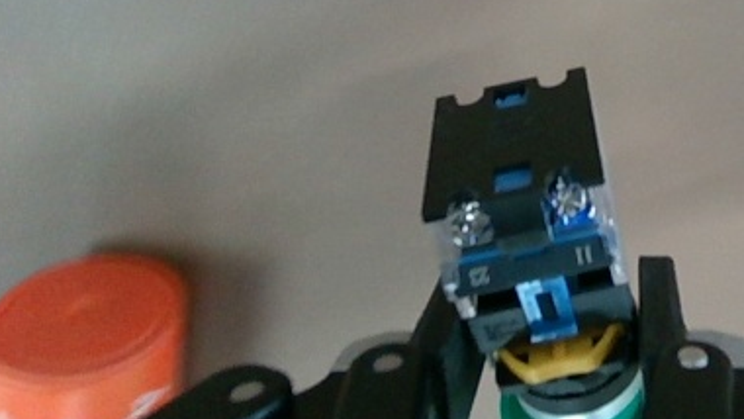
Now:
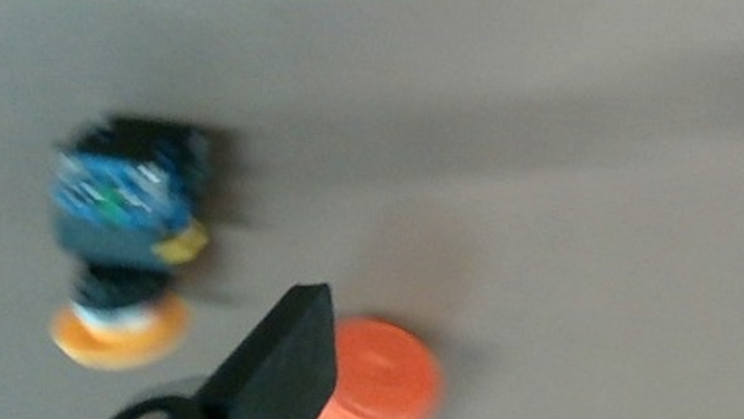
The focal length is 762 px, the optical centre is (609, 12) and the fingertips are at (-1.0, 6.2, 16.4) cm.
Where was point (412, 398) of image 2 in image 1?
[140, 333]
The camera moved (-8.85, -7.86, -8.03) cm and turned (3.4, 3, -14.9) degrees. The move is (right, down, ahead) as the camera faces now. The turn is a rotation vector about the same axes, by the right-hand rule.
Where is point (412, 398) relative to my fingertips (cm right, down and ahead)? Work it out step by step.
Match in image 1: (140, 333)
Lens distortion: small
Without the rotation = (140, 333) rotated by (-3.4, -3, 14.9) degrees = (-6, 254)
Shift in x = -6 - 412 = -418 px
Pixels from centre = -6 - 609 = -615 px
Depth = (focal length × move right - pixels from centre × move ahead) / shift = (762 × (-8.85) - (-615) × (-8.03)) / (-418) = (-6743.7 - 4938.45) / (-418) = -11682.15 / (-418) = 27.9 cm
Right of the camera = (x - centre x) × depth / focal length = (412 - 609) × 27.9 / 762 = -7.2 cm
Down from the camera = (y - centre y) × depth / focal length = (398 - 12) × 27.9 / 762 = 14.1 cm
Offset = (right, down, depth) - fingertips = (-7.2, 14.1, 27.9) - (-1.0, 6.2, 16.4) = (-6.2, 7.9, 11.5) cm
Is that point where the fingertips would close? no
